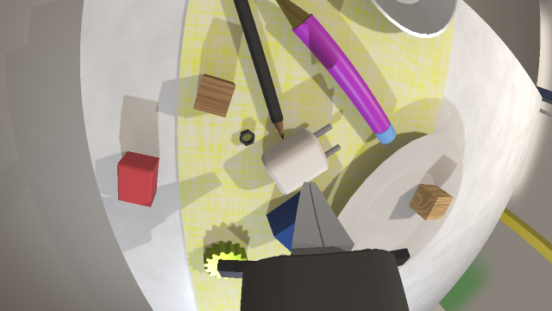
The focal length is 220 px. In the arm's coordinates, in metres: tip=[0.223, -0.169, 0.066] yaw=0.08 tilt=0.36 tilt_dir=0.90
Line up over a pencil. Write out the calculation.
Pencil: at (260, 63)
Spot straight below the gripper: (298, 173)
Error right in the picture ~ -0.020 m
Error up in the picture ~ 0.072 m
Picture right, in the arm's axes = (cos(yaw), sin(yaw)) = (cos(0.08), sin(0.08)) = (0.997, 0.080)
Picture up, in the arm's axes = (-sin(yaw), cos(yaw)) = (-0.080, 0.997)
Move = error right * picture right + error up * picture up = -0.020 * (0.997, 0.080) + 0.072 * (-0.080, 0.997) = (-0.026, 0.070) m
New position = tip + move = (0.223, -0.169) + (-0.026, 0.070) = (0.197, -0.099) m
Distance to move = sqrt((-0.026)**2 + 0.070**2) = 0.075 m
Lined up already (within 0.02 m)? 0.075 >= 0.02, so no
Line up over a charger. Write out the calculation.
Charger: at (297, 159)
Spot straight below the gripper: (298, 173)
Error right in the picture ~ 0.000 m
Error up in the picture ~ 0.011 m
Picture right, in the arm's axes = (cos(yaw), sin(yaw)) = (cos(0.08), sin(0.08)) = (0.997, 0.080)
Picture up, in the arm's axes = (-sin(yaw), cos(yaw)) = (-0.080, 0.997)
Move = error right * picture right + error up * picture up = 0.000 * (0.997, 0.080) + 0.011 * (-0.080, 0.997) = (-0.001, 0.011) m
New position = tip + move = (0.223, -0.169) + (-0.001, 0.011) = (0.222, -0.158) m
Distance to move = sqrt((-0.001)**2 + 0.011**2) = 0.011 m
Lined up already (within 0.02 m)? 0.011 < 0.02, so yes
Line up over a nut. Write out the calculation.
Nut: at (247, 142)
Spot straight below the gripper: (298, 173)
Error right in the picture ~ -0.031 m
Error up in the picture ~ 0.018 m
Picture right, in the arm's axes = (cos(yaw), sin(yaw)) = (cos(0.08), sin(0.08)) = (0.997, 0.080)
Picture up, in the arm's axes = (-sin(yaw), cos(yaw)) = (-0.080, 0.997)
Move = error right * picture right + error up * picture up = -0.031 * (0.997, 0.080) + 0.018 * (-0.080, 0.997) = (-0.032, 0.015) m
New position = tip + move = (0.223, -0.169) + (-0.032, 0.015) = (0.191, -0.154) m
Distance to move = sqrt((-0.032)**2 + 0.015**2) = 0.035 m
Lined up already (within 0.02 m)? 0.035 >= 0.02, so no
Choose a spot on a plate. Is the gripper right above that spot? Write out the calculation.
Plate: at (394, 193)
Spot straight below the gripper: (298, 173)
Error right in the picture ~ 0.125 m
Error up in the picture ~ -0.058 m
Picture right, in the arm's axes = (cos(yaw), sin(yaw)) = (cos(0.08), sin(0.08)) = (0.997, 0.080)
Picture up, in the arm's axes = (-sin(yaw), cos(yaw)) = (-0.080, 0.997)
Move = error right * picture right + error up * picture up = 0.125 * (0.997, 0.080) + (-0.058) * (-0.080, 0.997) = (0.129, -0.048) m
New position = tip + move = (0.223, -0.169) + (0.129, -0.048) = (0.352, -0.217) m
Distance to move = sqrt(0.129**2 + (-0.048)**2) = 0.138 m
Lined up (within 0.02 m)? 0.138 >= 0.02, so no
